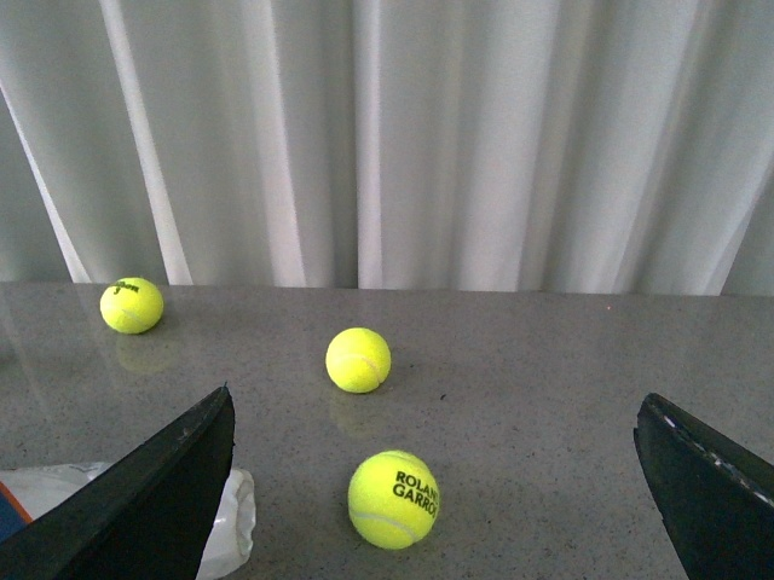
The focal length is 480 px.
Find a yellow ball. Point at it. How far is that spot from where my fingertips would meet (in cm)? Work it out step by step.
Where the fingertips would meet: pixel (425, 404), depth: about 10.0 cm
Yellow ball: pixel (393, 488), depth: about 33.2 cm
Forward = object depth - fingertip depth = 33.2 - 10.0 = 23.2 cm
Right of the fingertips: about -0.4 cm
Down from the fingertips: about 11.1 cm
Straight-line distance = sqrt(forward^2 + right^2 + down^2) = sqrt(23.2^2 + (-0.4)^2 + 11.1^2) = 25.7 cm
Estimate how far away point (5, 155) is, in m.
0.624
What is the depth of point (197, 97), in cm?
58.9
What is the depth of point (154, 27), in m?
0.526
